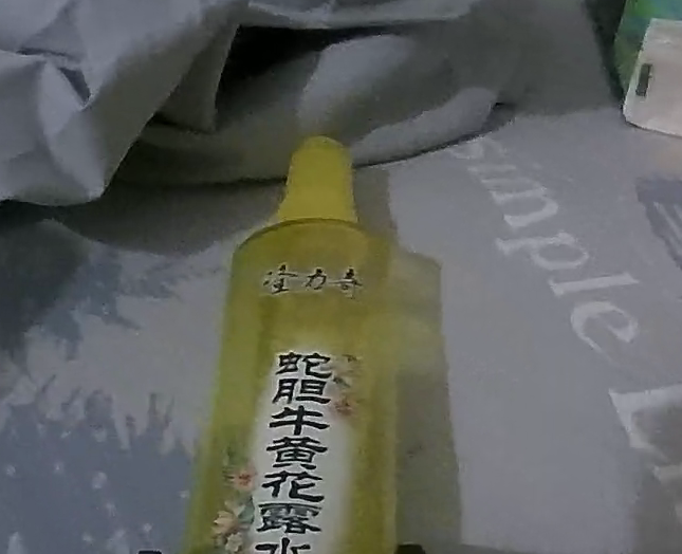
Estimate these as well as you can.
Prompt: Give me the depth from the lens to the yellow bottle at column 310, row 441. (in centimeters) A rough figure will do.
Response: 14 centimeters

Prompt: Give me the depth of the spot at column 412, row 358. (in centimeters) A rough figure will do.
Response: 19 centimeters

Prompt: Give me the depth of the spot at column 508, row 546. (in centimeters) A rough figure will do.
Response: 16 centimeters

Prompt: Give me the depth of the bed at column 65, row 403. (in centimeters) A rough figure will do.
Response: 18 centimeters

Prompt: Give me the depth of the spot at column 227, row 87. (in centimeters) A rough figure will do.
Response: 22 centimeters

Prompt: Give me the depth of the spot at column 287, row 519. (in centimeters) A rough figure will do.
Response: 13 centimeters

